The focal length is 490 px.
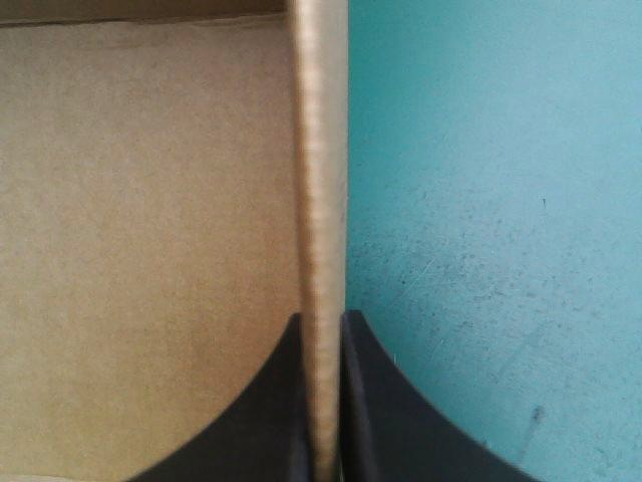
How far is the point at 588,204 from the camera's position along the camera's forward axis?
354mm

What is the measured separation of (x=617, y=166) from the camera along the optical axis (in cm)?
35.7

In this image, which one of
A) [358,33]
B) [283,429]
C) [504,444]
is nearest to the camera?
[283,429]

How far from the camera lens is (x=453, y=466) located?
62mm

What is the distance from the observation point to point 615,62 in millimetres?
382

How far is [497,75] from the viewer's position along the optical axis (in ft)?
1.33

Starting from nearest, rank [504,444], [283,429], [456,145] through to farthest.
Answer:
[283,429] < [504,444] < [456,145]

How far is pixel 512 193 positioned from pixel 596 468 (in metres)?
0.18

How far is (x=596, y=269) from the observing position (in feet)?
1.11

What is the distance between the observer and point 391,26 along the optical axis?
0.45 meters

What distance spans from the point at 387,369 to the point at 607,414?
29.0 cm

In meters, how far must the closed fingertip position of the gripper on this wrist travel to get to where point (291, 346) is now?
0.03

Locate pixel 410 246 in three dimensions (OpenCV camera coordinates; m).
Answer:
(0.069, 0.022, 0.378)

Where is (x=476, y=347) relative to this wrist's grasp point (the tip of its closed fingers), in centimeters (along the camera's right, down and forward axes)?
(10.7, 5.7, 22.1)

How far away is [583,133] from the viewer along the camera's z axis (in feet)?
1.22

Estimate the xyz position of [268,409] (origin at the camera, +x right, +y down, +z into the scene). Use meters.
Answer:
(-0.008, 0.030, 0.078)

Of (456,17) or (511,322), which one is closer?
(511,322)

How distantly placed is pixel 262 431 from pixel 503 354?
30.3 centimetres

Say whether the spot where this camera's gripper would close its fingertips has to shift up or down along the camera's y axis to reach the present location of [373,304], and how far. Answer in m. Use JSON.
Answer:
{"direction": "down", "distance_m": 0.033}

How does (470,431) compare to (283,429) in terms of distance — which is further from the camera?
(470,431)

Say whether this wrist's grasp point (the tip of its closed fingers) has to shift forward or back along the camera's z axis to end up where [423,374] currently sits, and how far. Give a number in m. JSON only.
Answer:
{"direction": "forward", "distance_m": 0.224}

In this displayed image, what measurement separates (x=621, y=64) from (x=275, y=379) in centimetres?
40.4

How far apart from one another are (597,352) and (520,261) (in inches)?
2.91

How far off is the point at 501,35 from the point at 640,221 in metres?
0.18

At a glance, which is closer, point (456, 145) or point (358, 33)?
point (456, 145)

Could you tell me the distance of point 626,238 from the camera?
1.117ft

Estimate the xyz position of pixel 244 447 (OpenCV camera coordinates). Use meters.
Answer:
(-0.010, 0.031, 0.067)
